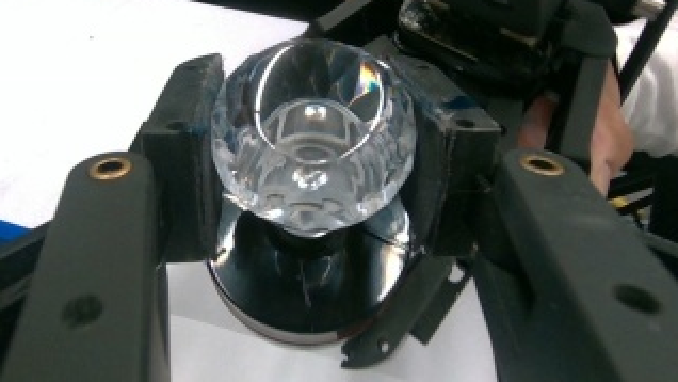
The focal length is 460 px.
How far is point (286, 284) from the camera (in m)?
0.113
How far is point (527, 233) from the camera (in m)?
0.065
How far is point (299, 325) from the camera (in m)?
0.109
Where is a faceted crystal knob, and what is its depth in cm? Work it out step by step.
Pixel: (314, 135)
Edges: (219, 166), (411, 102)
Span in the image = √((411 − 219)² + (166 − 102)²) = 202 px
Physical span ≈ 4.1 cm
Depth = focal length × physical span / span in the image = 460 × 4.1 / 202 = 9.3 cm
